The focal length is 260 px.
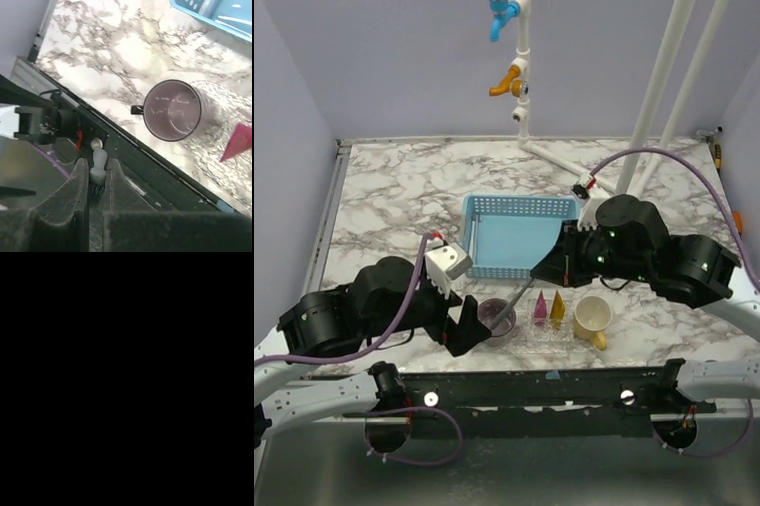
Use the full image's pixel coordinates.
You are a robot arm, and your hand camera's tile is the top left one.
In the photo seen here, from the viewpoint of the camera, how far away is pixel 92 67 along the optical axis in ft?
1.873

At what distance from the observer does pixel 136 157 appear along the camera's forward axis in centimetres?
50.8

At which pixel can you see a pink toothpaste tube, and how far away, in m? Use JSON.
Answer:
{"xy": [243, 140], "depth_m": 0.289}

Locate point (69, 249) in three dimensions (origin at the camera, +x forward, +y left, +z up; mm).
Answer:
(62, 14, -30)

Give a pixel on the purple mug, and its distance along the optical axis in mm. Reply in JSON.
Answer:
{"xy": [172, 110], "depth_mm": 454}

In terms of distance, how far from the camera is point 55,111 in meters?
0.498

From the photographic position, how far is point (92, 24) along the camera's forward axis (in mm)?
573

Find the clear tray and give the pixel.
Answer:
(222,165)

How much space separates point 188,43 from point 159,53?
57 mm

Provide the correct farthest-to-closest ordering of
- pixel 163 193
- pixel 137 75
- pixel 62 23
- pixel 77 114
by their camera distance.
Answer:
pixel 62 23 → pixel 77 114 → pixel 137 75 → pixel 163 193

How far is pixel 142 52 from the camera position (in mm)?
502

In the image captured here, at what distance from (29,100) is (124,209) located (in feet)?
0.704

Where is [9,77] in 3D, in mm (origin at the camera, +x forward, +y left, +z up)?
(740, 343, 142)

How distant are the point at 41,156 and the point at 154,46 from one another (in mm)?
394

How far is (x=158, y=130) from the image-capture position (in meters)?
0.401

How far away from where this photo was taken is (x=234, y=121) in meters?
0.410

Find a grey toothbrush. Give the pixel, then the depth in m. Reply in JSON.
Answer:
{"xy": [98, 161], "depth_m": 0.132}

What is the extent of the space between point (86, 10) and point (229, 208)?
1.634 ft

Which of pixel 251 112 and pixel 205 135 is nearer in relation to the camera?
pixel 251 112

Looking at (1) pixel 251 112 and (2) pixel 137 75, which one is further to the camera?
(2) pixel 137 75

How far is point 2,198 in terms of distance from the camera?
0.751ft
